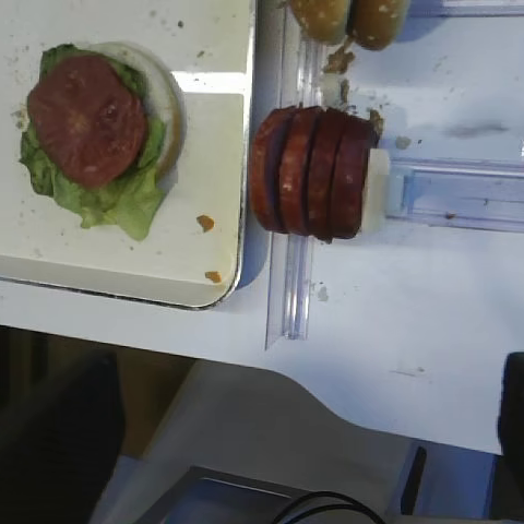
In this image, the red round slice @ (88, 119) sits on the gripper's left.
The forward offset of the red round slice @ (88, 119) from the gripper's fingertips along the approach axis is 8.3 inches.
